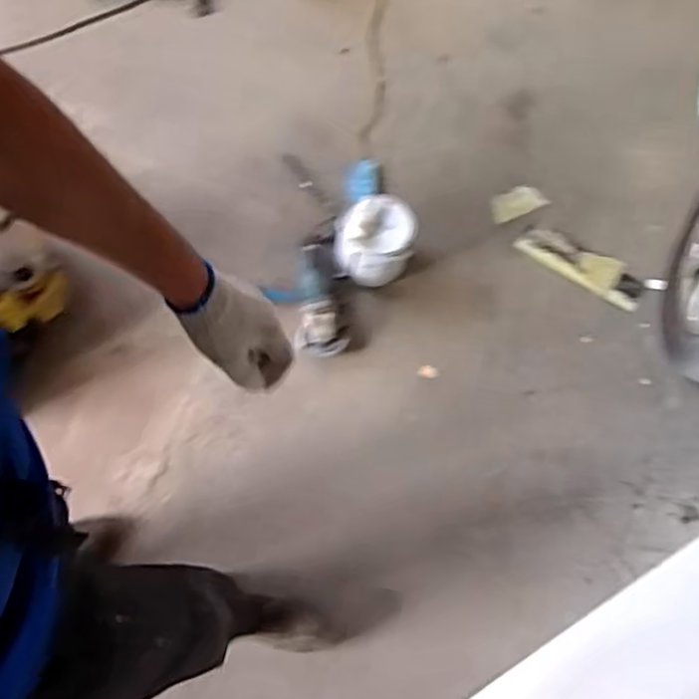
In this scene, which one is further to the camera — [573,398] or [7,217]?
[573,398]

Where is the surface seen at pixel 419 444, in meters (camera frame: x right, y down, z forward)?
(0.141, 0.191, 1.418)

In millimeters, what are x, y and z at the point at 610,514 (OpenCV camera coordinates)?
(525, 331, 1414)

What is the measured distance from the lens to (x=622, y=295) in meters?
1.620

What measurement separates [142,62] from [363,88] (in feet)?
1.821

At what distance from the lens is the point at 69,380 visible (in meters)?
1.407

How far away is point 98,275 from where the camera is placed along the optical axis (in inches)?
56.98

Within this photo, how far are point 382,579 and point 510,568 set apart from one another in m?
0.248

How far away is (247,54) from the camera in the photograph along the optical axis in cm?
177.3

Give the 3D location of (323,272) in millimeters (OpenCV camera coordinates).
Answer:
(-57, -166, 1511)

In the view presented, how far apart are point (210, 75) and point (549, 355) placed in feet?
3.508

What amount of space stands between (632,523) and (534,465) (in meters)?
0.224

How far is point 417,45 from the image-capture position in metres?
1.829

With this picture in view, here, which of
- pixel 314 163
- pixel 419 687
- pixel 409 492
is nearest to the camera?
pixel 419 687

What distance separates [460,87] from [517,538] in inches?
43.57

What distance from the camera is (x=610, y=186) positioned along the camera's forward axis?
1.711 meters

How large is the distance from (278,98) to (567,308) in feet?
2.859

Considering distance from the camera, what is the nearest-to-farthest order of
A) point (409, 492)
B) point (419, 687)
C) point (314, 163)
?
1. point (419, 687)
2. point (409, 492)
3. point (314, 163)

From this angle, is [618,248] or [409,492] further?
[618,248]

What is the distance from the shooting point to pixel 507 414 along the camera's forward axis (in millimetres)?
1461

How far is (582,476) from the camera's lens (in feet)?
4.717

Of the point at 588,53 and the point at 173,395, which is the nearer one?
the point at 173,395

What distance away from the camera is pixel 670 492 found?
1.449 metres
